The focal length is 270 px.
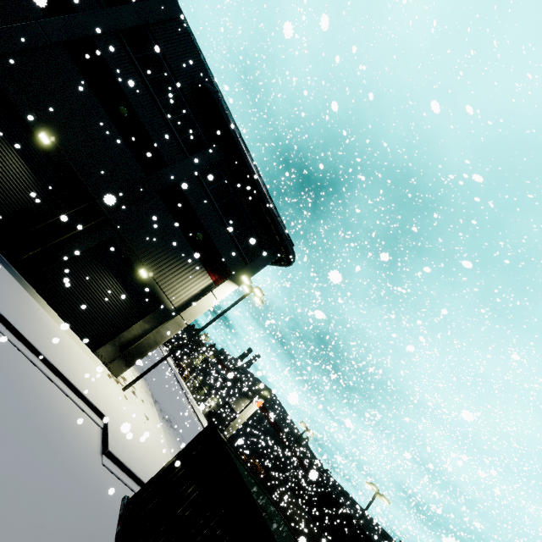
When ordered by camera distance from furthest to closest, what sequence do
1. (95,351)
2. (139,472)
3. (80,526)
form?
(95,351) → (139,472) → (80,526)

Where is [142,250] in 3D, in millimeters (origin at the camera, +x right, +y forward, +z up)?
(-7679, 16219, 1242)

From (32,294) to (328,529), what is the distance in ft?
146

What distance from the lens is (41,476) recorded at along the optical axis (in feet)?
20.8

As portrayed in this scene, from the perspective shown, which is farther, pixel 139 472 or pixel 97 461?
pixel 139 472

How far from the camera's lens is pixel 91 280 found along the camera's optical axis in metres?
15.3

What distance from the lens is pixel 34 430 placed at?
7164 mm

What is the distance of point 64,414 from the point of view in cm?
898

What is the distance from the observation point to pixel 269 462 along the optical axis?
46438 millimetres

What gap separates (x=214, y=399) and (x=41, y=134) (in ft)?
159

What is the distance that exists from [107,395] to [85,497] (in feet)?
20.8

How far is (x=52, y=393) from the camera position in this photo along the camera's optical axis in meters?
9.16

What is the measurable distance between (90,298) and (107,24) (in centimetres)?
1467

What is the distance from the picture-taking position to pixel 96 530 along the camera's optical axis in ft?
22.0

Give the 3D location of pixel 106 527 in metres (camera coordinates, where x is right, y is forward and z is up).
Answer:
(-4.32, 7.11, -6.72)

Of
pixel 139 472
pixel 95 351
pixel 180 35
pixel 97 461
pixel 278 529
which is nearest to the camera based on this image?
pixel 278 529

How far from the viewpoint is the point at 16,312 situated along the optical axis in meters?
10.2

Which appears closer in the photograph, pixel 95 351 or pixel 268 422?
pixel 95 351

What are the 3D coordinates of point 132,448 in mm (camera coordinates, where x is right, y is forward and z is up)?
(-5712, 11180, -7319)

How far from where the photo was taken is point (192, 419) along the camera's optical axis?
113 feet

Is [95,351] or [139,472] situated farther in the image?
[95,351]

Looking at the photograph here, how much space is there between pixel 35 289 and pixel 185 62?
15637 millimetres

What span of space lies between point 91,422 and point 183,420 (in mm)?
20393
